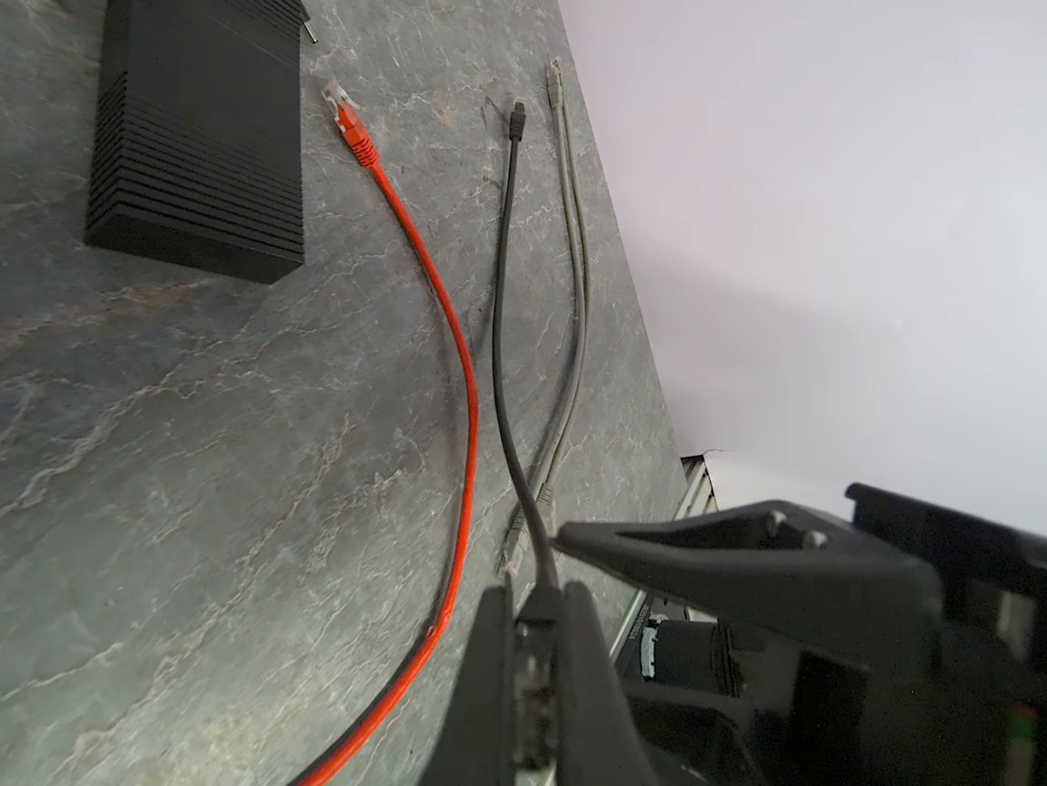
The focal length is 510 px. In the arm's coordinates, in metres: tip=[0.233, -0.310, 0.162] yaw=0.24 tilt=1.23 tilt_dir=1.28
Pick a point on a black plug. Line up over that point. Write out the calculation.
Black plug: at (535, 664)
Where the gripper would land: (156, 619)
Offset right in the picture ~ -0.015 m (measured in the arm's xy plane; from this camera angle, the point appears right of the landing spot)
Offset up in the picture ~ -0.005 m
Picture right, in the arm's axes = (cos(yaw), sin(yaw)) = (cos(0.24), sin(0.24)) = (0.971, 0.238)
Picture up, in the arm's axes = (-sin(yaw), cos(yaw)) = (-0.238, 0.971)
Move = offset right * picture right + offset up * picture up = -0.015 * (0.971, 0.238) + (-0.005) * (-0.238, 0.971) = (-0.013, -0.008) m
Target = tip + move = (0.233, -0.310) + (-0.013, -0.008) = (0.220, -0.318) m
Length of the move = sqrt((-0.013)**2 + (-0.008)**2) = 0.015 m
Lined up before moving (within 0.02 m)? 0.015 < 0.02, so yes
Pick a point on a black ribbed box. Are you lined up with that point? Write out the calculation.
Black ribbed box: at (201, 90)
Where the gripper would land: (156, 619)
Offset right in the picture ~ -0.049 m (measured in the arm's xy plane; from this camera angle, the point appears right of the landing spot)
Offset up in the picture ~ 0.166 m
Picture right, in the arm's axes = (cos(yaw), sin(yaw)) = (cos(0.24), sin(0.24)) = (0.971, 0.238)
Picture up, in the arm's axes = (-sin(yaw), cos(yaw)) = (-0.238, 0.971)
Move = offset right * picture right + offset up * picture up = -0.049 * (0.971, 0.238) + 0.166 * (-0.238, 0.971) = (-0.087, 0.150) m
Target = tip + move = (0.233, -0.310) + (-0.087, 0.150) = (0.146, -0.160) m
Length of the move = sqrt((-0.087)**2 + 0.150**2) = 0.173 m
Lined up (within 0.02 m)? 0.173 >= 0.02, so no
